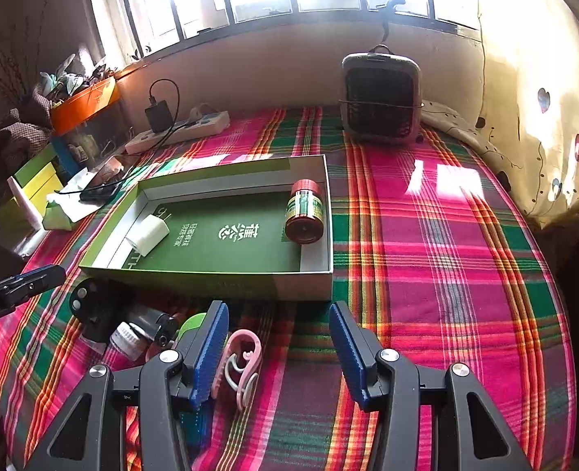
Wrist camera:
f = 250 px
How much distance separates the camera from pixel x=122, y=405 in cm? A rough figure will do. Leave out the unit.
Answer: 6
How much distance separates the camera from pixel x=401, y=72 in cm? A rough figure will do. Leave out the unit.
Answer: 26
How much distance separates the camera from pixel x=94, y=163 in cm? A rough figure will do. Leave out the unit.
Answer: 51
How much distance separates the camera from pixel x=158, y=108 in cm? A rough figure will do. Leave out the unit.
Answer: 44
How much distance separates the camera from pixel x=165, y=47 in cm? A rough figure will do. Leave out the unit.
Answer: 44
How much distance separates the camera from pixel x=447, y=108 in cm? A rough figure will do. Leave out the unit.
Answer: 40
